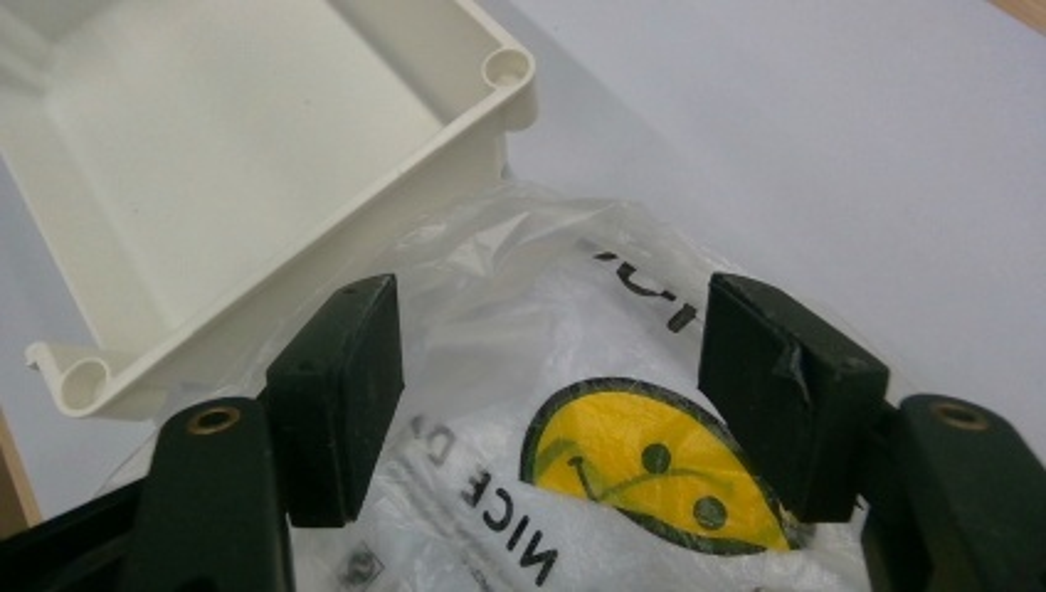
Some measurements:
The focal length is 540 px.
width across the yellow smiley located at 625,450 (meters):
0.051
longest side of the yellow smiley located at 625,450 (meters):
0.098
